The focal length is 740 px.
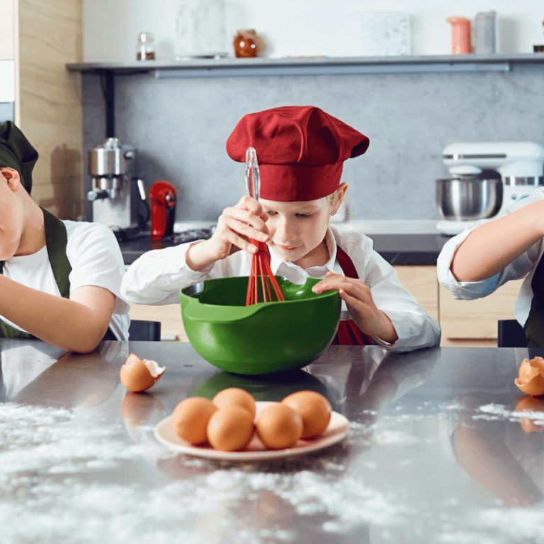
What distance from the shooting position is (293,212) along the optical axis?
4.14 feet

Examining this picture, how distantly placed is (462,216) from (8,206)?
1677 mm

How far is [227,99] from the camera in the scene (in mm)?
2948

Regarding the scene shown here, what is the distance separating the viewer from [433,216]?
2.89m

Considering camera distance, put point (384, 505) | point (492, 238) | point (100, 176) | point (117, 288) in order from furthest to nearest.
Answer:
point (100, 176)
point (117, 288)
point (492, 238)
point (384, 505)

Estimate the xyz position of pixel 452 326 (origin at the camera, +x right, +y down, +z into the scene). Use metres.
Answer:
(0.57, 0.17, 2.30)

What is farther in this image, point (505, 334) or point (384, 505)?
point (505, 334)

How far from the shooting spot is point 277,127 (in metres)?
1.21

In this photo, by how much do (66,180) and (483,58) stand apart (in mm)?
1648

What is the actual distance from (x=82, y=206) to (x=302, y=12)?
1179 mm

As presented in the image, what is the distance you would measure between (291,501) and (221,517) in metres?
0.06

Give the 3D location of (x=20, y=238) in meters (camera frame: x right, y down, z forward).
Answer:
(-0.48, -0.06, 1.41)

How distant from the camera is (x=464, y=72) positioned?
9.19 feet

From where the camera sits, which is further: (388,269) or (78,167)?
(78,167)

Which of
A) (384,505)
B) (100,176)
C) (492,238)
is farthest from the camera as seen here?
(100,176)

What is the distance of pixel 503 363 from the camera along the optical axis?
1.00 m

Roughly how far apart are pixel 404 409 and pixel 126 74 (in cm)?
249

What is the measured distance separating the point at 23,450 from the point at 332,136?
74 centimetres

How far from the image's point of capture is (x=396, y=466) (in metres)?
0.64

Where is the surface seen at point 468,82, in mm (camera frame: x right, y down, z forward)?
(751, -727, 2805)

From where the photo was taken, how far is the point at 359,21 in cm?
282

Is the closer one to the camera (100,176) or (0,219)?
(0,219)

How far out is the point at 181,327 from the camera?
2.37 m
